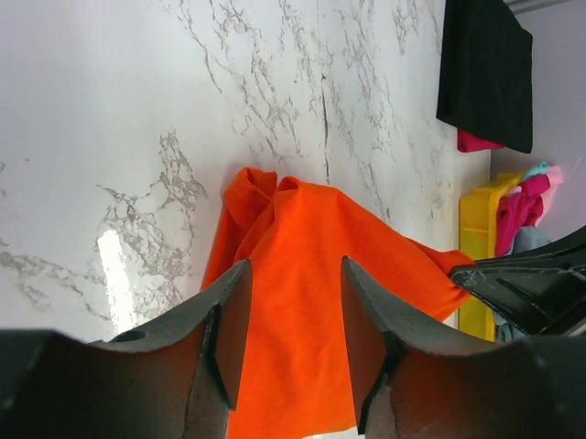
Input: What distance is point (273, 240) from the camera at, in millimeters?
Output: 239 millimeters.
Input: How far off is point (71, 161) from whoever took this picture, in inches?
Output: 7.2 inches.
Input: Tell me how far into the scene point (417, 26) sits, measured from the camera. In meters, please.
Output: 0.435 meters.
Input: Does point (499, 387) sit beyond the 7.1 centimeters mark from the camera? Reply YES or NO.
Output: NO.
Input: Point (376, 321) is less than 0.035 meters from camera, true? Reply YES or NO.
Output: NO.
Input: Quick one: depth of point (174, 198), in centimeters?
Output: 22.7 centimeters.
